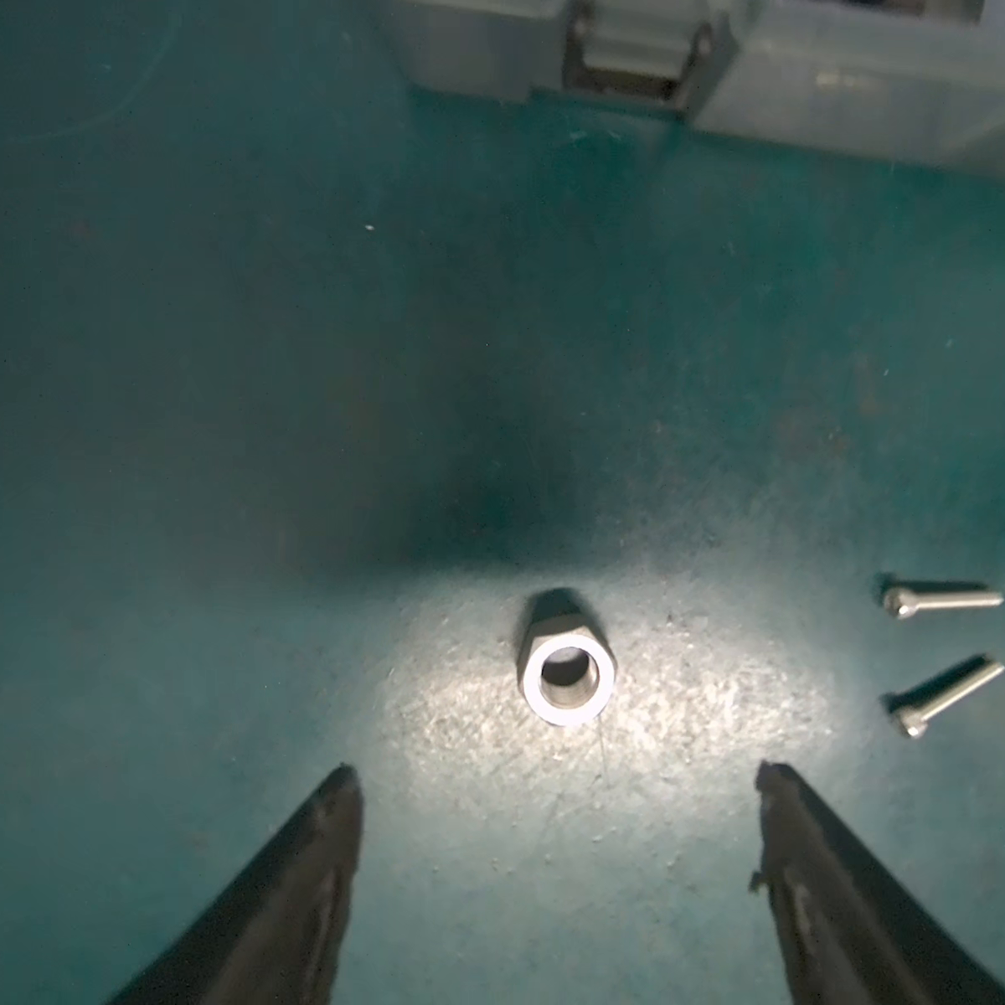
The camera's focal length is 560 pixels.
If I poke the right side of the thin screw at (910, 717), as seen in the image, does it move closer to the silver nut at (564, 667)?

Yes.

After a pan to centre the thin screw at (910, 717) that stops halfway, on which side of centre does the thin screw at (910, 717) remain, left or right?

Right.

